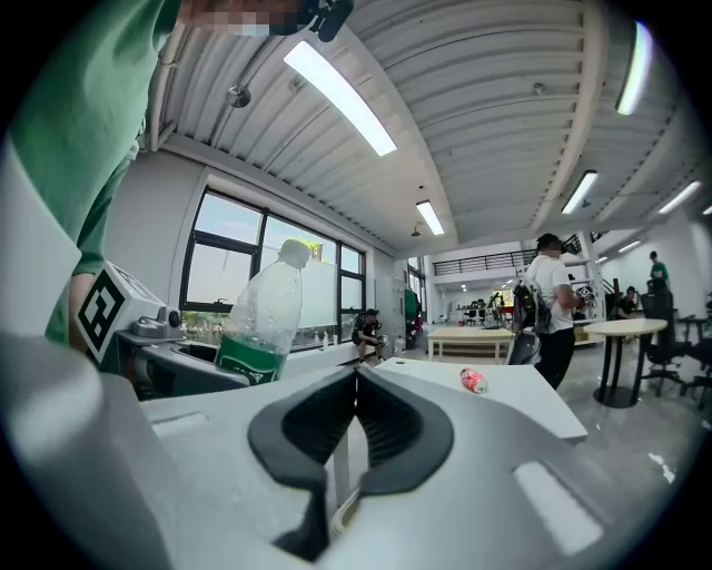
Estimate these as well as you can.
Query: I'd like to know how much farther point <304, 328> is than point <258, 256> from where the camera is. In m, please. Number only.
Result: 0.62
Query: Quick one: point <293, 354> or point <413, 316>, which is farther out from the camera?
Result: point <413, 316>
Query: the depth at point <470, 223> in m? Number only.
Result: 3.06
